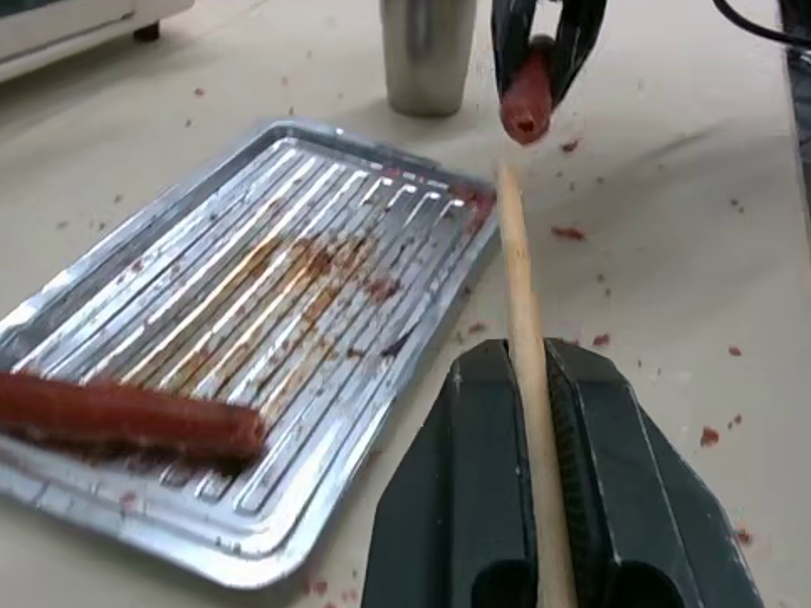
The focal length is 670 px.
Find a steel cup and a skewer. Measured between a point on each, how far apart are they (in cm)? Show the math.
Steel cup: pixel (430, 2), depth ≈ 35.5 cm
Skewer: pixel (523, 303), depth ≈ 10.2 cm
Offset across the image ≈ 17.2 cm
Depth offset = 35.5 − 10.2 = 25.3 cm
Straight-line distance = √(offset across the image² + depth offset²) = √(17.2² + 25.3²) = 30.6 cm
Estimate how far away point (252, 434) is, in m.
0.20
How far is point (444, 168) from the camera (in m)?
0.34
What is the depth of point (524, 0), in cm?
25.3
